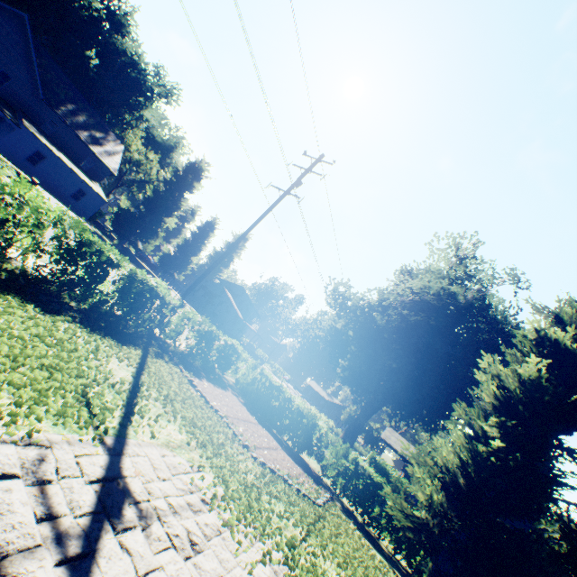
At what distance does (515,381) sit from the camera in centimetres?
988

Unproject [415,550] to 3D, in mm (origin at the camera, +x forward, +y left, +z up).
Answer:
(11266, -4946, -10227)

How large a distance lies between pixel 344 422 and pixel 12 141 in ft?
220

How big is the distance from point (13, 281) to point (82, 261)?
5.14ft

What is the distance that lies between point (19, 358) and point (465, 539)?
11.5 m

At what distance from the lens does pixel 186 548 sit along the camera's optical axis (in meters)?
3.67

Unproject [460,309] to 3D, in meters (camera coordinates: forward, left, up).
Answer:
(25.34, -15.09, -1.86)

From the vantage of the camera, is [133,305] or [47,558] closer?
[47,558]

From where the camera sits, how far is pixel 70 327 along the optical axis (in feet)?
21.3

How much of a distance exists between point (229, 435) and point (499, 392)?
375 inches

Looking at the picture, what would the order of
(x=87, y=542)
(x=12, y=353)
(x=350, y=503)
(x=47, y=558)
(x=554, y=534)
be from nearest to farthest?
(x=47, y=558)
(x=87, y=542)
(x=12, y=353)
(x=554, y=534)
(x=350, y=503)

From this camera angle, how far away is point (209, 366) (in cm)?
1420

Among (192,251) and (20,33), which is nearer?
(20,33)

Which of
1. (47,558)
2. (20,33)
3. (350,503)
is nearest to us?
(47,558)

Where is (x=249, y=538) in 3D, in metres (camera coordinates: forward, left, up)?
(4.87, 0.66, -4.22)

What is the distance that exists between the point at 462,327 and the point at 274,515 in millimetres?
27702

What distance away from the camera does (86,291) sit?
26.1 ft

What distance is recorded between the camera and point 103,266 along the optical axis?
8.10 metres

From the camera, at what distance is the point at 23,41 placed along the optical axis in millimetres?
28234

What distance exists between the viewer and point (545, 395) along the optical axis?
931 cm

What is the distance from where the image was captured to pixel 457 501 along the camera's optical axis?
9359 mm

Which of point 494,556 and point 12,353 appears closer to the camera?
point 12,353

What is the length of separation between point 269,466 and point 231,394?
5556 mm
